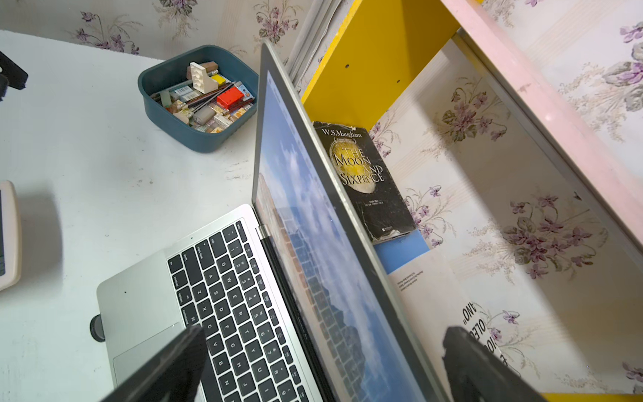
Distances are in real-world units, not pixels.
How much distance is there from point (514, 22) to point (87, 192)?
680 mm

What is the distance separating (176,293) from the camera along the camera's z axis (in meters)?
0.287

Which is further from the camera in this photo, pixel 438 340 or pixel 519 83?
pixel 438 340

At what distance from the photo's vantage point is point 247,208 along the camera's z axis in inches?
11.95

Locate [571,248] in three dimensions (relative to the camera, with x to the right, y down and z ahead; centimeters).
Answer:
(35.8, 6.4, 36.0)

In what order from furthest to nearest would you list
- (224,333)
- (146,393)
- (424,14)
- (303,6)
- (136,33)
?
(303,6), (136,33), (424,14), (224,333), (146,393)

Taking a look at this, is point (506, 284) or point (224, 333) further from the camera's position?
point (506, 284)

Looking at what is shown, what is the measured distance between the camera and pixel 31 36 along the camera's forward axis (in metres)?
0.416

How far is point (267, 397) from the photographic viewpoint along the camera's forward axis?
0.254m

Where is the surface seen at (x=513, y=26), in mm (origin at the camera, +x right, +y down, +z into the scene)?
(297, -253, 384)

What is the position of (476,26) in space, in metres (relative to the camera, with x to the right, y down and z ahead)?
(0.126, -0.133, 0.202)

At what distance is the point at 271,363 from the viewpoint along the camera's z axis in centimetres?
26.2

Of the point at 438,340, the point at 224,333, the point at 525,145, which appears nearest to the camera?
the point at 224,333

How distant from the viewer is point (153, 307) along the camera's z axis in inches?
11.21

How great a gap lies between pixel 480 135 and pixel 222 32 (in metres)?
0.610

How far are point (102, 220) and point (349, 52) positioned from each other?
1.336 ft

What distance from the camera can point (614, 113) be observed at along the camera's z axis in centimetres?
32.0

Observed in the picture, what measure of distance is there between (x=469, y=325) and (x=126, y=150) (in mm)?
587

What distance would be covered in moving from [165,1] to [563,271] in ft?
2.768

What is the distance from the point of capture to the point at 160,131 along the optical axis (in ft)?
1.488

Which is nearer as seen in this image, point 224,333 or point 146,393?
point 146,393

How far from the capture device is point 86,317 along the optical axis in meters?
0.294

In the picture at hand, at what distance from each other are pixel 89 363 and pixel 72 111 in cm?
35.3
